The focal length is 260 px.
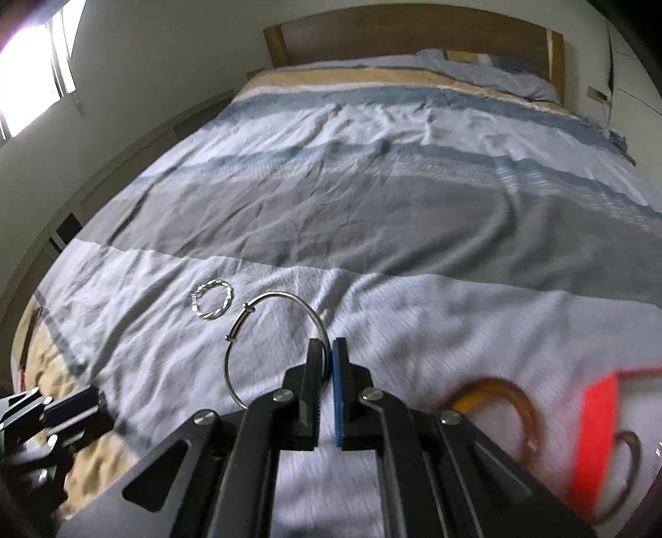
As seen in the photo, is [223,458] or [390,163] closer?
[223,458]

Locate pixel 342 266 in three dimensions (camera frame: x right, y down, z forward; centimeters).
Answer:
(1.2, -0.9, 20.0)

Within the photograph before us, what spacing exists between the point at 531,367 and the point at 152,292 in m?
0.342

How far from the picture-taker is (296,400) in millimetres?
77

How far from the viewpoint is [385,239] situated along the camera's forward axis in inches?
8.26

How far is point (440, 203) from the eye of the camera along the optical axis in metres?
0.230

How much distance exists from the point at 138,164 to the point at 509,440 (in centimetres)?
164.9

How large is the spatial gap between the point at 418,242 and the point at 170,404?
236 millimetres

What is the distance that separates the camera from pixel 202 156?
1.658 feet

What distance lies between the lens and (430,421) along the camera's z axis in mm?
68

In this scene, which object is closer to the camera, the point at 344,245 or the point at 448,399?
the point at 448,399

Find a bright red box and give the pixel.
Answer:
(596, 439)

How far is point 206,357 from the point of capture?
169 millimetres

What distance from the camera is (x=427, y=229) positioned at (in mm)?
209

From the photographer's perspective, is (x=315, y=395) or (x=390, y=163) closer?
(x=315, y=395)

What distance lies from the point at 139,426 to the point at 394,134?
50.7cm

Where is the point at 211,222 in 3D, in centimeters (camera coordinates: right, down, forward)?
(-14.3, -6.9, 28.6)

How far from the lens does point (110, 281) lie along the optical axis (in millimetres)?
264

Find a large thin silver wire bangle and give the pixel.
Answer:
(265,327)
